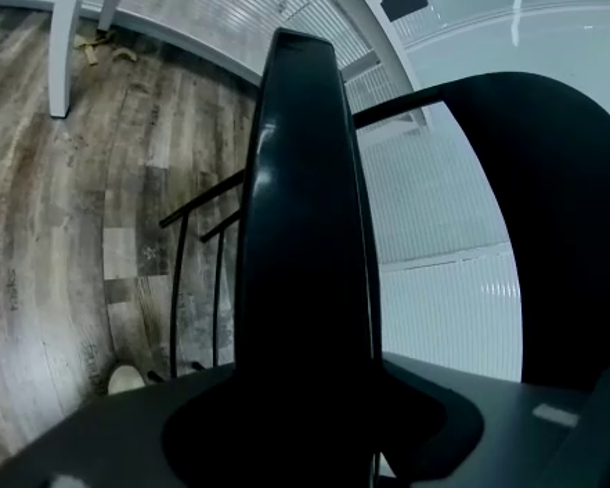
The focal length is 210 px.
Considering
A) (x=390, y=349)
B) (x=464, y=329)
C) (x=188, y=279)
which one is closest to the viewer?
(x=188, y=279)

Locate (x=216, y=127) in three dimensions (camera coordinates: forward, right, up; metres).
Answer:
(0.824, -0.390, 0.511)

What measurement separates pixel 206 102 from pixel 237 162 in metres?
0.318

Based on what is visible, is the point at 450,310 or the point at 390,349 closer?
the point at 450,310

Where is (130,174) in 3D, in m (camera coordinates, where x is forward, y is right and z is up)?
(0.546, -0.553, 0.224)

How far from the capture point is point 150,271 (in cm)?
54.7

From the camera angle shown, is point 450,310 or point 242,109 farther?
point 242,109

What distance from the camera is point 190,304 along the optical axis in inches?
24.29

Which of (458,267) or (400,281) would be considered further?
(400,281)

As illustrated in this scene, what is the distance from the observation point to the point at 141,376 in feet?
1.461

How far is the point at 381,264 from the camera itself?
0.989 meters

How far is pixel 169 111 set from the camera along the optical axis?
2.184 ft

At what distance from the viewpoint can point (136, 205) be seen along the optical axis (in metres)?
0.549

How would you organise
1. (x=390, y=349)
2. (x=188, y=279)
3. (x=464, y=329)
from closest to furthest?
1. (x=188, y=279)
2. (x=464, y=329)
3. (x=390, y=349)

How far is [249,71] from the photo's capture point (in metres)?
0.989

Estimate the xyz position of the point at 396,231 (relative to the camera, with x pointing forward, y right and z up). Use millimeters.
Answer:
(944, 436, 63)

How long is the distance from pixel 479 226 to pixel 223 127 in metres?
1.185

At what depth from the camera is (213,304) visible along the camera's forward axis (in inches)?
26.40

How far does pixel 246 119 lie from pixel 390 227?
902mm

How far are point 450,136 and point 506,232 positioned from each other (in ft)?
1.618

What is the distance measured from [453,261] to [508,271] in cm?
23.9

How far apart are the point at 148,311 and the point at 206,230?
0.333 metres

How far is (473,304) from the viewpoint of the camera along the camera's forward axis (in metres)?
0.707
